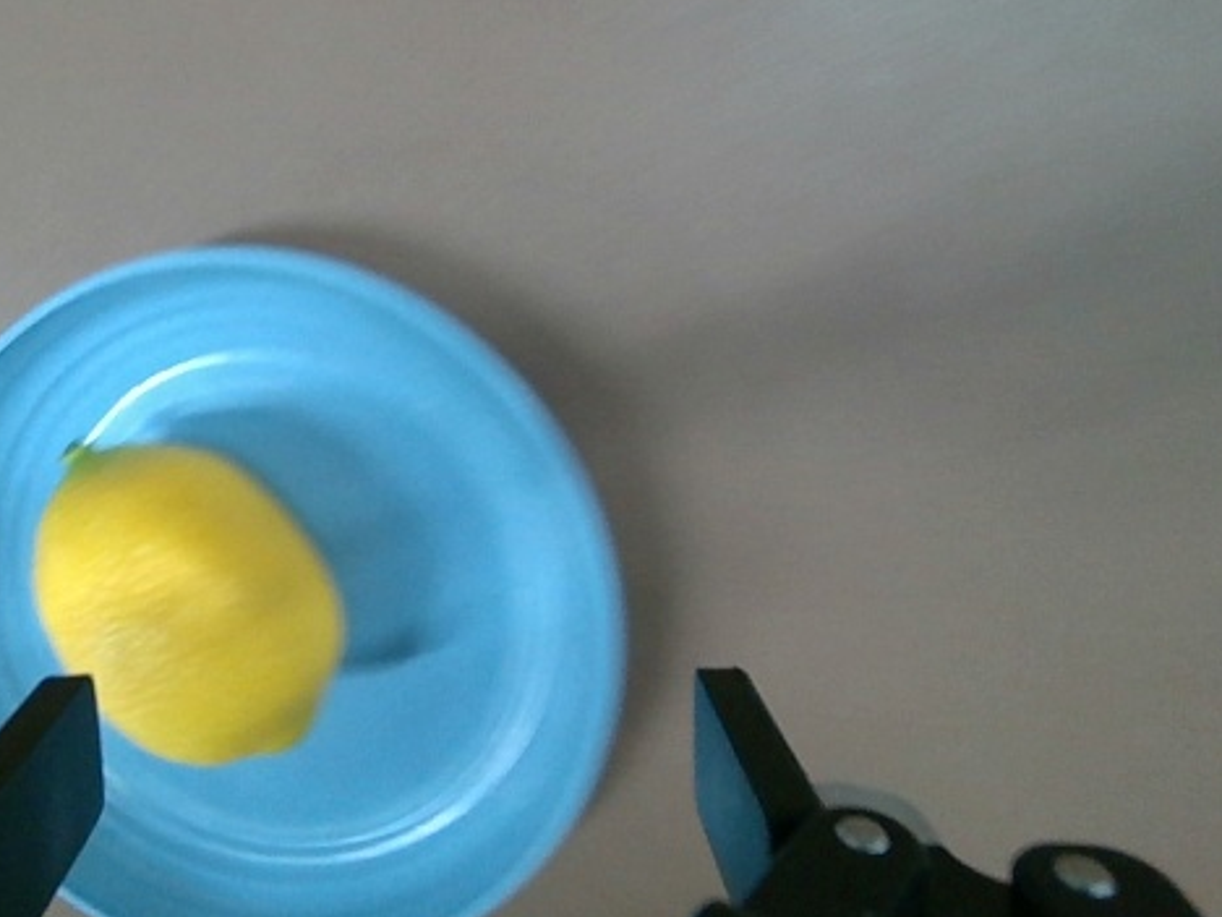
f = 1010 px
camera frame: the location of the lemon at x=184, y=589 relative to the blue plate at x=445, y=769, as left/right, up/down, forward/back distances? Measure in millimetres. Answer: Left by 58 mm, then up by 61 mm, then back by 46 mm
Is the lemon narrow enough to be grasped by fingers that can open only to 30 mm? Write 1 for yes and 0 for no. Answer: 0
